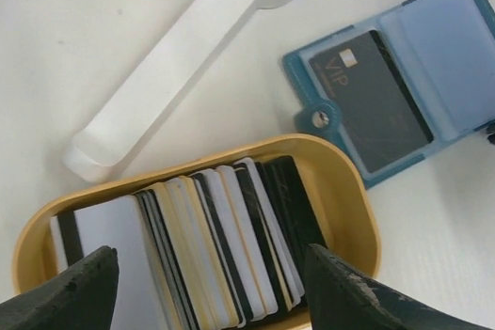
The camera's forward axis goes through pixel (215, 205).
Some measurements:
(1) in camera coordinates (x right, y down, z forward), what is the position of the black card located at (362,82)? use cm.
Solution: [9.7, -8.2, 26.8]
